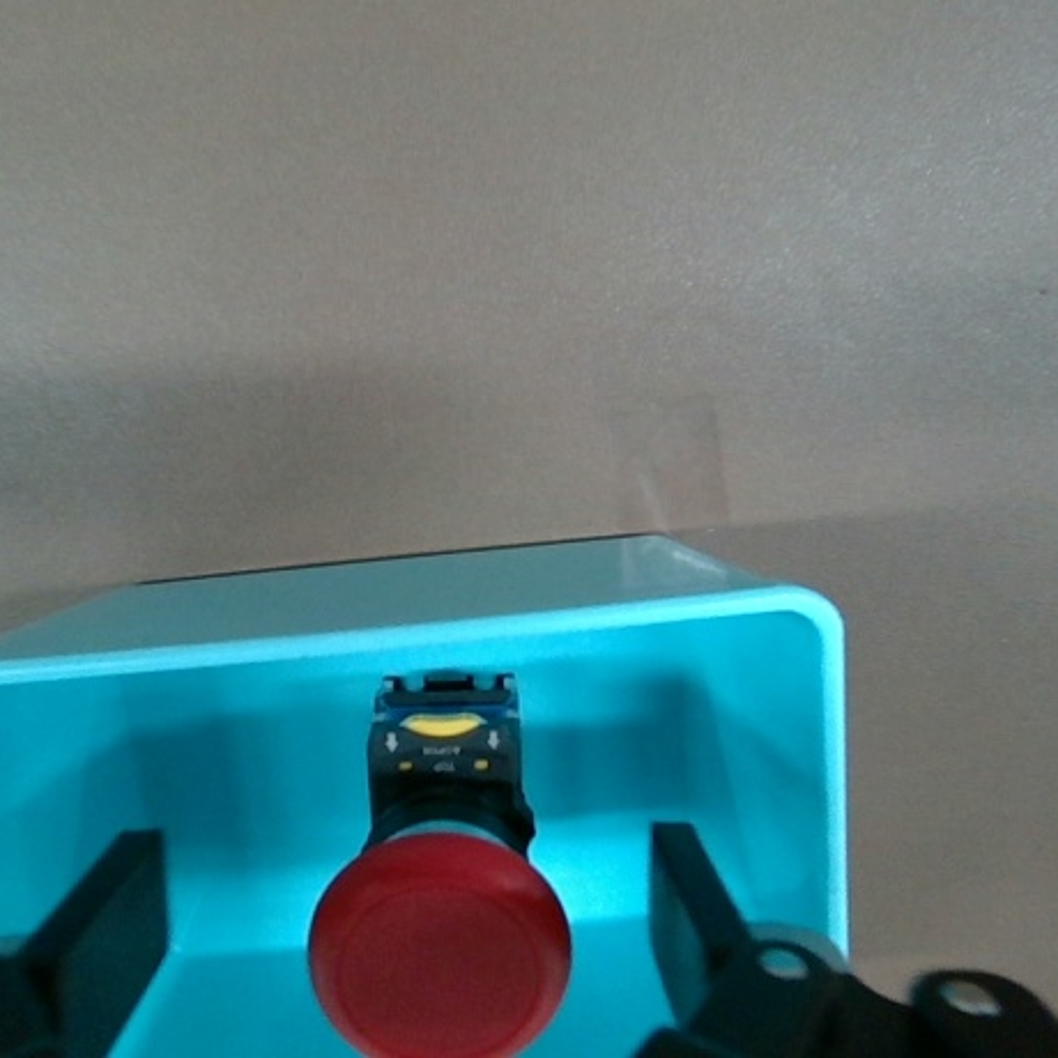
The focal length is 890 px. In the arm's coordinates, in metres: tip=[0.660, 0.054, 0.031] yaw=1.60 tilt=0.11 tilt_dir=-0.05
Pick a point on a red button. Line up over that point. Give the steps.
Red button: at (442, 944)
Where the gripper would land: (411, 852)
Offset right in the image ≈ 0.007 m
Offset up in the image ≈ 0.011 m (measured in the arm's xy plane; from this camera angle, the point appears below the landing spot)
Image right, in the arm's axes = (cos(yaw), sin(yaw)) = (cos(1.60), sin(1.60)) = (-0.029, 1.000)
Image up, in the arm's axes = (-sin(yaw), cos(yaw)) = (-1.000, -0.029)
Move = offset right * image right + offset up * image up = 0.007 * (-0.029, 1.000) + 0.011 * (-1.000, -0.029) = (-0.011, 0.007) m
Target = tip + move = (0.660, 0.054) + (-0.011, 0.007) = (0.649, 0.061) m
Distance to move = sqrt((-0.011)^2 + 0.007^2) = 0.013 m
Lined up before the move (within 0.02 m)? 0.013 < 0.02, so yes
